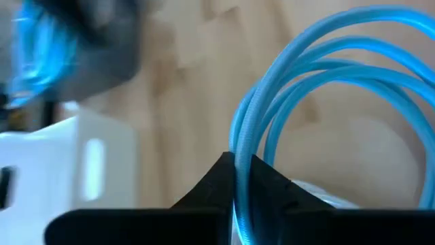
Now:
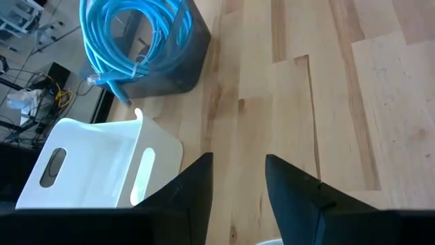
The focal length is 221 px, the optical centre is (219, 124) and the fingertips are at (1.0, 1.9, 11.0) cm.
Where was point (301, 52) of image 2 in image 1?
[229, 5]
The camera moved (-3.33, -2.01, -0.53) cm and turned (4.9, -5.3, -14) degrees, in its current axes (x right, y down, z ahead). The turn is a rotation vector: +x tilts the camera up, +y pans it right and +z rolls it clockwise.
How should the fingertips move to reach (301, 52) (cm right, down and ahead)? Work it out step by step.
Same point in image 1: (229, 5)
Lens distortion: small
With the camera's turn undone = (229, 5) rotated by (-4.9, 5.3, 14) degrees = (274, 35)
Parallax in x = 274 - 301 = -27 px
Pixels from centre = 274 - 219 = 55 px
Depth = (focal length * move right - pixels from centre * move ahead) / parallax = (221 * (-3.33) - 55 * (-0.53)) / (-27) = (-735.93 - (-29.15)) / (-27) = -706.78 / (-27) = 26.2 cm
Right of the camera: about 9.8 cm
Down from the camera: about -8.7 cm
Offset = (right, down, depth) - fingertips = (9.8, -8.7, 26.2) - (1.0, 1.9, 11.0) = (8.8, -10.6, 15.2) cm
Between the fingers? no
